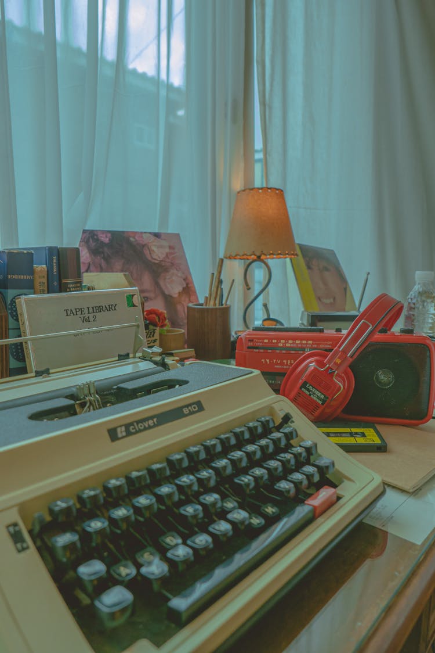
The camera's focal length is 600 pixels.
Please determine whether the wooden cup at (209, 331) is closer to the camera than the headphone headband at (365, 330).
nope
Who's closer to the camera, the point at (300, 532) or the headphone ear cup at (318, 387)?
the point at (300, 532)
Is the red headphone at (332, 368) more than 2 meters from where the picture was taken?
nope
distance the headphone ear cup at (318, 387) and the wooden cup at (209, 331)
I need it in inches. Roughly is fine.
14 inches
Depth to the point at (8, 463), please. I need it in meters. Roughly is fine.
0.48 meters
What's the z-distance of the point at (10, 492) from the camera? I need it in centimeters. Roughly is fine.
47 centimeters
